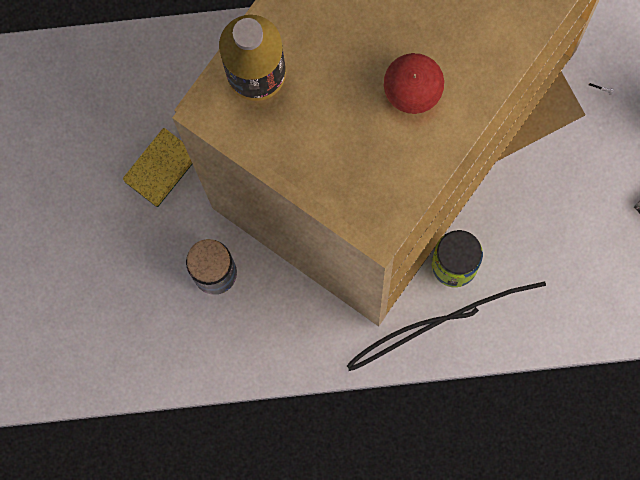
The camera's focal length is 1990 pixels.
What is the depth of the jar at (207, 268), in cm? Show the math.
Actual size ≈ 5.8 cm
Endpoints: (191, 276), (231, 257)
Apparent size = √((231 − 191)² + (276 − 257)²) = 44 px
Distance from the camera = focal length × actual size ÷ apparent size = 1990 × 5.8 ÷ 44 = 262.3 cm
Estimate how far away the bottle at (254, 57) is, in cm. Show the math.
Actual size ≈ 6.3 cm
Endpoints: (223, 65), (282, 50)
Apparent size = √((282 − 223)² + (65 − 50)²) = 61 px
Distance from the camera = focal length × actual size ÷ apparent size = 1990 × 6.3 ÷ 61 = 205.5 cm
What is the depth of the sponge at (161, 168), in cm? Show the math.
Actual size ≈ 6.4 cm
Endpoints: (142, 153), (178, 181)
Apparent size = √((178 − 142)² + (181 − 153)²) = 46 px
Distance from the camera = focal length × actual size ÷ apparent size = 1990 × 6.4 ÷ 46 = 276.9 cm
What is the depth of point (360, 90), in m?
2.162
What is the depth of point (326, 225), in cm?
214.1
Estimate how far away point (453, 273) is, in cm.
262.2
